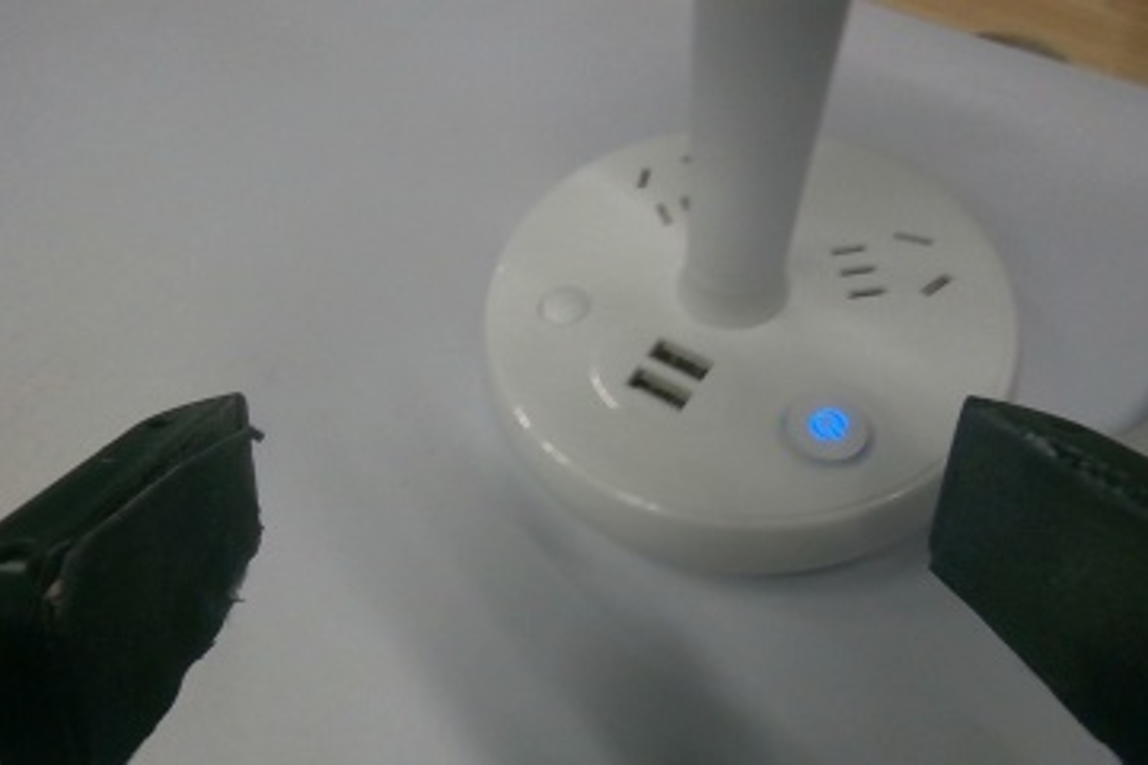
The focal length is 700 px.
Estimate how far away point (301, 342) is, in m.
0.210
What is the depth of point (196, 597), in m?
0.075
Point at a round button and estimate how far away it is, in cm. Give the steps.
Position in the image: (824, 422)
Endpoints: (786, 430), (868, 430)
Size in the image = 868 - 786 = 82 px
Real size ≈ 1.6 cm
Distance from the camera = focal length * real size / size in the image = 700 * 1.6 / 82 = 13.7 cm
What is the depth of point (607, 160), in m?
0.187
